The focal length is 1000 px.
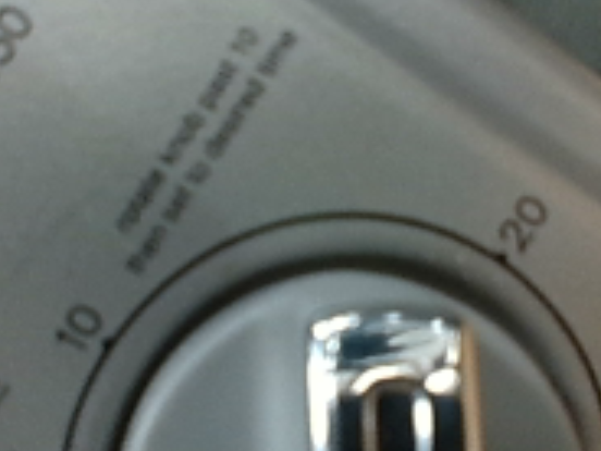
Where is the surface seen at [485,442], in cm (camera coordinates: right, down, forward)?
(1.4, 1.6, 7.6)

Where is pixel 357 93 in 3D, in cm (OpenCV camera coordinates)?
(0.4, -1.0, 7.6)

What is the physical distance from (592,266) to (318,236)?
0.022m

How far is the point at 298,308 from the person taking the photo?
0.243ft

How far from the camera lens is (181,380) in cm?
7.3

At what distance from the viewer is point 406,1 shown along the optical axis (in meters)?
0.076

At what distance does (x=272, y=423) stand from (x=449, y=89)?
0.093ft

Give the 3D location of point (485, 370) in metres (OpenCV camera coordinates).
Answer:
(0.014, 0.011, 0.075)

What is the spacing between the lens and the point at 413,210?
0.253ft

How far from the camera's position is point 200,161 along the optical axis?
0.074 meters

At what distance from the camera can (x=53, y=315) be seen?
0.242 ft

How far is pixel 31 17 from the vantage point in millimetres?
72

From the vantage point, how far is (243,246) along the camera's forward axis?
2.97 inches

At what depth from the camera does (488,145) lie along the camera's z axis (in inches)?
3.05

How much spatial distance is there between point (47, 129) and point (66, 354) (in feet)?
0.055

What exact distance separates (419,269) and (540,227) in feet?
0.033
